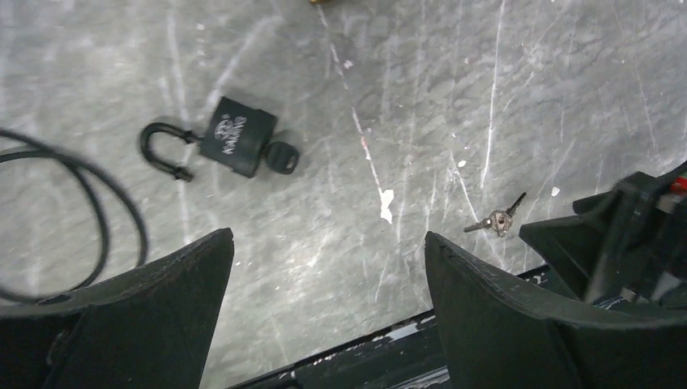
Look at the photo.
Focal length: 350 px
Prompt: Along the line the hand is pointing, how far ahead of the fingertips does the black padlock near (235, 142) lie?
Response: 13.2 cm

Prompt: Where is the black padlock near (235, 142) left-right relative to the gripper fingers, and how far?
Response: left 8.2 cm

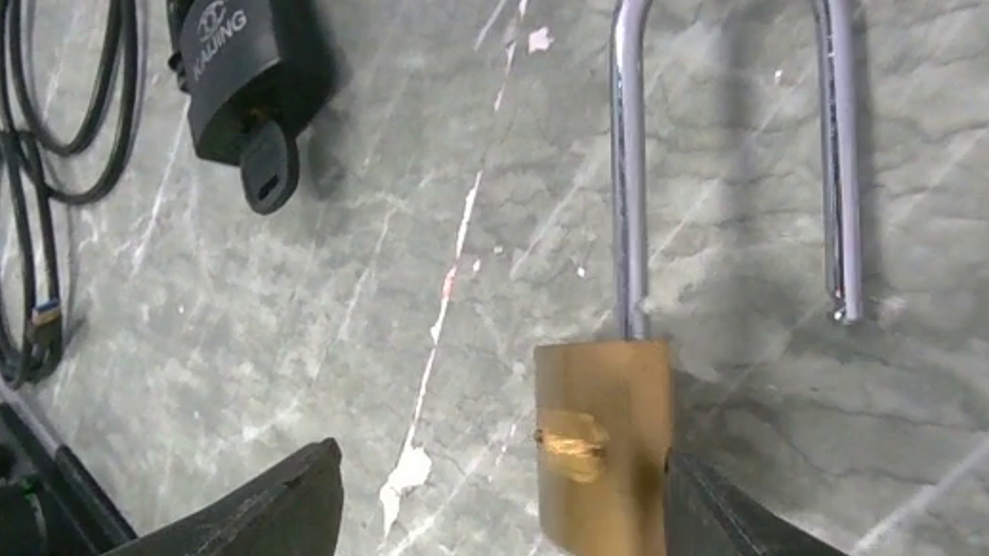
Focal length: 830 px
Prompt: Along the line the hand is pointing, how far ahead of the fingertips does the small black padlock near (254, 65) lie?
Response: 14.6 cm

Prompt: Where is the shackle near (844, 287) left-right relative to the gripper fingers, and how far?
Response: right 6.6 cm

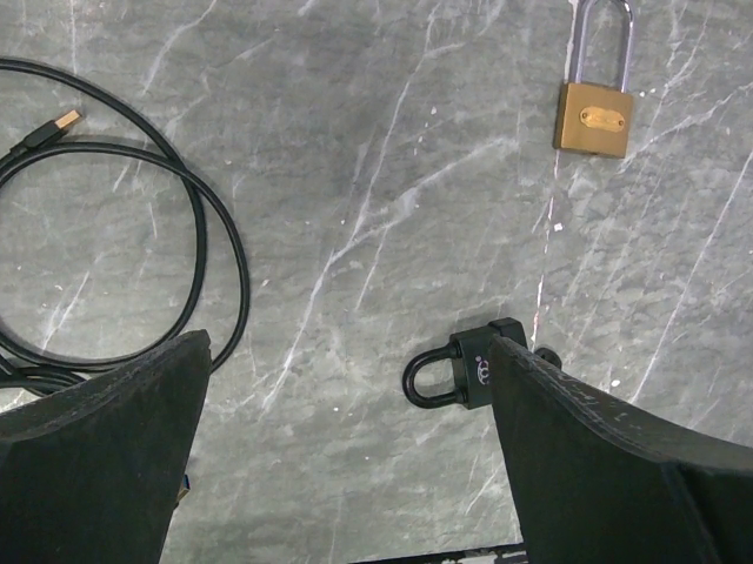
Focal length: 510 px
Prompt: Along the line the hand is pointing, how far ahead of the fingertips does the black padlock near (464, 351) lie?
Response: 10.1 cm

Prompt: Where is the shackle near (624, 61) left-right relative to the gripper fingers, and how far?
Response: right 19.3 cm

